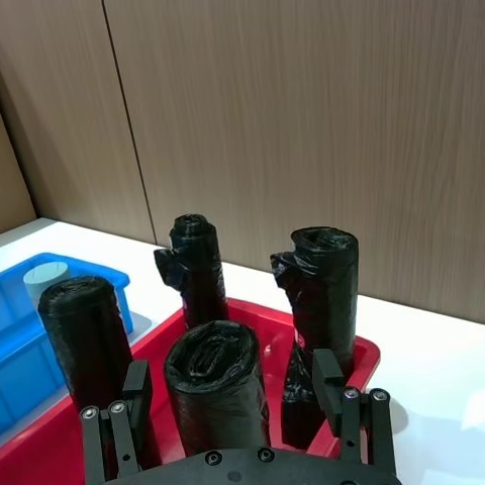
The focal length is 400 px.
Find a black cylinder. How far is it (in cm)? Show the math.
Position in the image: (214, 374)
Edges: (169, 394), (261, 380)
Span in pixels = sqrt((261 - 169)^2 + (394 - 380)^2) = 93 px
True span: about 4.0 cm
Depth = focal length * true span / span in pixels = 400 * 4.0 / 93 = 17.2 cm
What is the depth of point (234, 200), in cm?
55.0
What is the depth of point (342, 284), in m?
0.250
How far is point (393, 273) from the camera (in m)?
0.450
